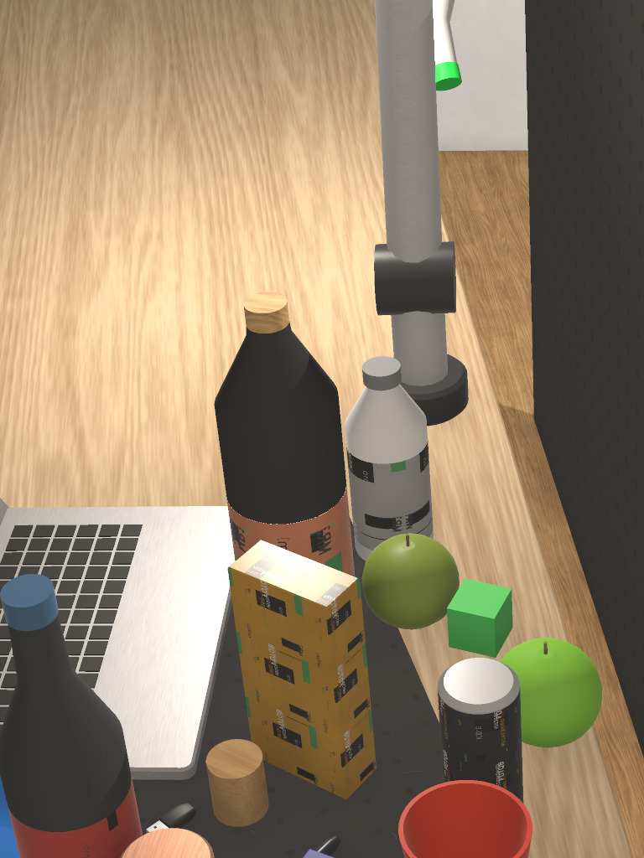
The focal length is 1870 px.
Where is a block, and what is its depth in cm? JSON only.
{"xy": [480, 617], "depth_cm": 141.1}
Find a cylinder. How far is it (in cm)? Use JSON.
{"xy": [237, 783], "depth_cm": 127.4}
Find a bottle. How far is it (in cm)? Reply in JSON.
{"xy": [283, 443], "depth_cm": 128.8}
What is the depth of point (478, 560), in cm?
152.9
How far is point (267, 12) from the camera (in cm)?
259.4
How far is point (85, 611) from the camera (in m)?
1.490
